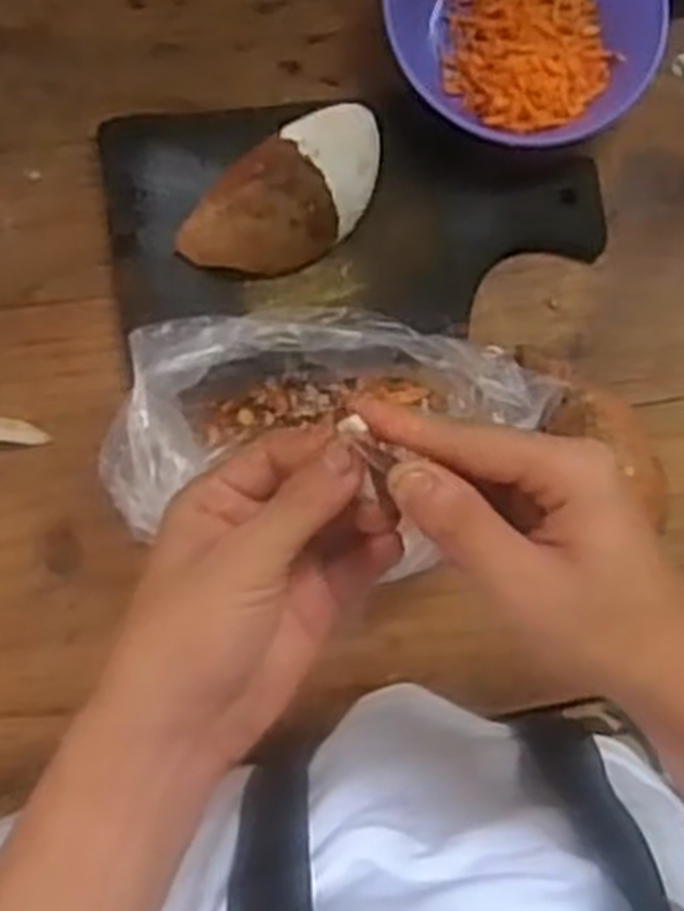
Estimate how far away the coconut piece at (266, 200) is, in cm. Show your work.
Edge pixels: (188, 262), (375, 117)
Real size ≈ 12.1 cm
Size in pixels = √((375 - 188)² + (262 - 117)²) = 237 px
Focal length ≈ 1130 px
Depth = focal length · real size / size in pixels = 1130 · 12.1 / 237 = 57.7 cm
